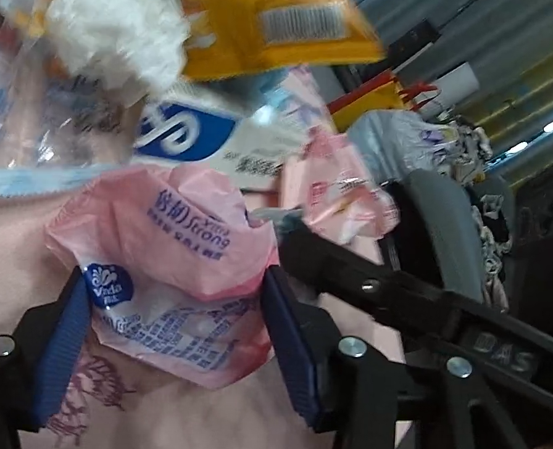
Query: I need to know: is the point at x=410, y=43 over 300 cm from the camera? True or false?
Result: False.
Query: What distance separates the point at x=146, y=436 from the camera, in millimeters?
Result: 134 mm, roughly.
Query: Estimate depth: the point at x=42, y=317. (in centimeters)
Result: Its depth is about 7.9 cm.
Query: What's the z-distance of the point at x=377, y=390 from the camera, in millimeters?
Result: 73 mm, roughly.
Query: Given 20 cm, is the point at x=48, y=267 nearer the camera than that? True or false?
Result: True.
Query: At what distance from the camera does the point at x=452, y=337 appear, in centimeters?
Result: It's roughly 10.3 cm from the lens.
